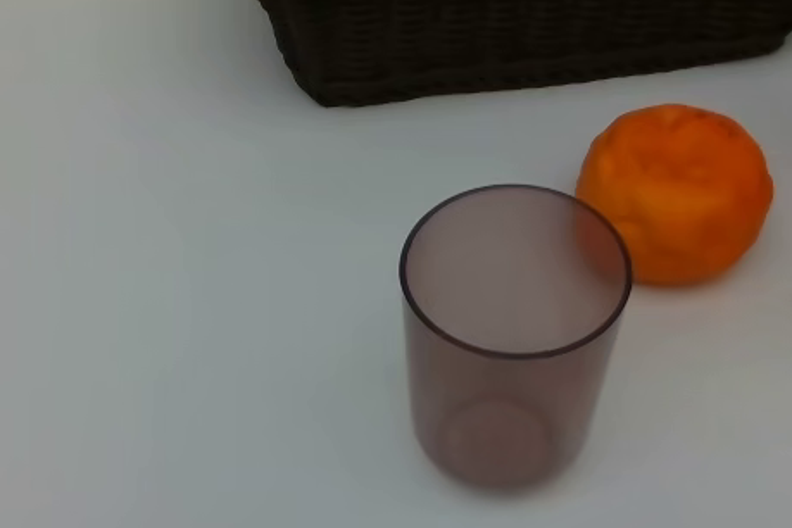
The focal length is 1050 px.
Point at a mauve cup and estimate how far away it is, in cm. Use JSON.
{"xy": [513, 271], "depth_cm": 37.6}
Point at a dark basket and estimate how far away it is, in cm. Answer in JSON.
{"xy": [380, 21], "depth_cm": 46.9}
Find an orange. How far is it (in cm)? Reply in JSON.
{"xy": [675, 173], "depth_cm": 41.7}
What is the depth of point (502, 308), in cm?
38.8
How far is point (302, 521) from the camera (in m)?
0.39
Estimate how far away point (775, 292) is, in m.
0.44
